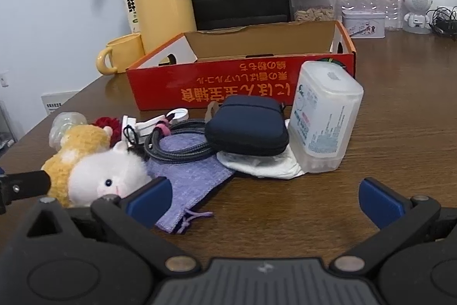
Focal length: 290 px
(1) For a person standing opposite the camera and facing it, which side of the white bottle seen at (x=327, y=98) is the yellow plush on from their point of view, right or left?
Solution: Right
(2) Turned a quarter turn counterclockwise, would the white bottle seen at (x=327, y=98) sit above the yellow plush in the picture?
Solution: Yes
